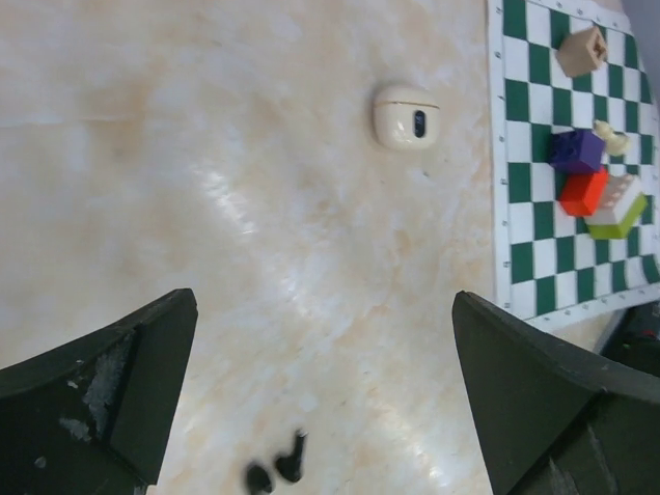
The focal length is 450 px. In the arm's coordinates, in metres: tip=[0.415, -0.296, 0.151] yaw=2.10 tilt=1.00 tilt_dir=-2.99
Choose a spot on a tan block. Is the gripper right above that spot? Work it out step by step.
Tan block: pixel (580, 53)
Where the gripper would land: (208, 284)
Error right in the image ≈ 0.349 m
Error up in the image ≈ 0.214 m
Image right, in the arm's axes = (cos(yaw), sin(yaw)) = (cos(2.10), sin(2.10)) = (-0.505, 0.863)
Image up, in the arm's axes = (-sin(yaw), cos(yaw)) = (-0.863, -0.505)
Move = error right × image right + error up × image up = 0.349 × (-0.505, 0.863) + 0.214 × (-0.863, -0.505) = (-0.361, 0.193) m
New position = tip + move = (0.415, -0.296) + (-0.361, 0.193) = (0.054, -0.103) m
Distance to move = √((-0.361)² + 0.193²) = 0.409 m
Lined up (within 0.02 m)? 0.409 ≥ 0.02, so no
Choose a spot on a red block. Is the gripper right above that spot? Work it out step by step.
Red block: pixel (583, 188)
Where the gripper would land: (208, 284)
Error right in the image ≈ 0.365 m
Error up in the image ≈ 0.087 m
Image right, in the arm's axes = (cos(yaw), sin(yaw)) = (cos(2.10), sin(2.10)) = (-0.505, 0.863)
Image up, in the arm's axes = (-sin(yaw), cos(yaw)) = (-0.863, -0.505)
Move = error right × image right + error up × image up = 0.365 × (-0.505, 0.863) + 0.087 × (-0.863, -0.505) = (-0.259, 0.271) m
New position = tip + move = (0.415, -0.296) + (-0.259, 0.271) = (0.156, -0.025) m
Distance to move = √((-0.259)² + 0.271²) = 0.375 m
Lined up (within 0.02 m)? 0.375 ≥ 0.02, so no
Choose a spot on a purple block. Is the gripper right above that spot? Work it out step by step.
Purple block: pixel (577, 146)
Where the gripper would land: (208, 284)
Error right in the image ≈ 0.337 m
Error up in the image ≈ 0.122 m
Image right, in the arm's axes = (cos(yaw), sin(yaw)) = (cos(2.10), sin(2.10)) = (-0.505, 0.863)
Image up, in the arm's axes = (-sin(yaw), cos(yaw)) = (-0.863, -0.505)
Move = error right × image right + error up × image up = 0.337 × (-0.505, 0.863) + 0.122 × (-0.863, -0.505) = (-0.275, 0.229) m
New position = tip + move = (0.415, -0.296) + (-0.275, 0.229) = (0.140, -0.067) m
Distance to move = √((-0.275)² + 0.229²) = 0.358 m
Lined up (within 0.02 m)? 0.358 ≥ 0.02, so no
